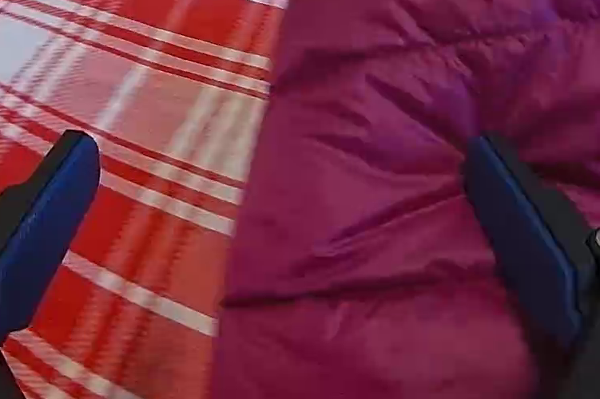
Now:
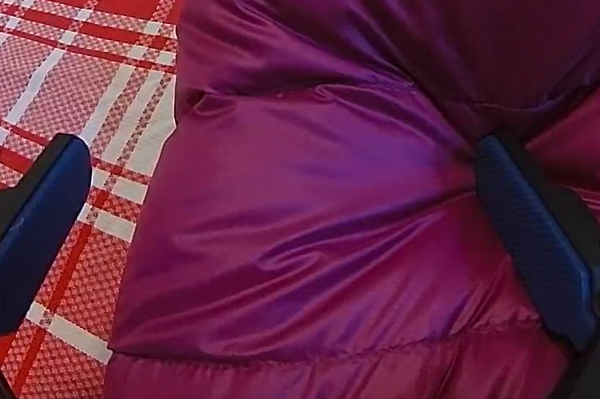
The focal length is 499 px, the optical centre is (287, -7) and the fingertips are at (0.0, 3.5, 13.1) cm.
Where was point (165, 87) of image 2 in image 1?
[249, 108]
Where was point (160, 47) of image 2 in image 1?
[242, 73]
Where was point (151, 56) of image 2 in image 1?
[233, 80]
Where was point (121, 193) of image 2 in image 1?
[219, 195]
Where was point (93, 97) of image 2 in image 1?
[179, 112]
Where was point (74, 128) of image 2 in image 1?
[161, 137]
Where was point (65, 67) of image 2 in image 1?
[152, 83]
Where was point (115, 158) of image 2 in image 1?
[208, 164]
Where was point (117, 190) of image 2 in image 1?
[215, 192]
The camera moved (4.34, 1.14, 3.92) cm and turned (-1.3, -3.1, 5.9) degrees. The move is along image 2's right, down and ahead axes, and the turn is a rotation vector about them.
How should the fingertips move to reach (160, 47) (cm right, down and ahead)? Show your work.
Match in image 1: (242, 73)
Lens distortion: small
Corrected for the turn = (242, 73) rotated by (1.3, 3.1, -5.9) degrees = (277, 64)
Shift in x = 277 - 160 = 117 px
Pixels from centre = 277 - 287 = -10 px
Depth = (focal length * move right - pixels from centre * move ahead) / shift = (499 * 4.34 - (-10) * 3.92) / 117 = (2165.66 - (-39.2)) / 117 = 2204.86 / 117 = 18.8 cm
Right of the camera = (x - centre x) * depth / focal length = (160 - 287) * 18.8 / 499 = -4.8 cm
Down from the camera = (y - centre y) * depth / focal length = (47 - (-7)) * 18.8 / 499 = 2.0 cm
From the fingertips = (right, down, depth) - fingertips = (-4.8, 2.0, 18.8) - (0.0, 3.5, 13.1) = (-4.8, -1.5, 5.7) cm
Would closing now pinch that exact spot? no
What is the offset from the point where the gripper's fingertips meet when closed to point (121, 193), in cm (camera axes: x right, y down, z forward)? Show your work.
Match in image 1: (219, 195)
Lens distortion: too large to triangulate
Depth ≈ 13.9 cm
Right of the camera ≈ -5.1 cm
Down from the camera ≈ 6.2 cm
From the fingertips = (right, down, depth) - fingertips = (-5.1, 6.2, 13.9) - (0.0, 3.5, 13.1) = (-5.1, 2.7, 0.8) cm
Would closing now pinch that exact spot? no
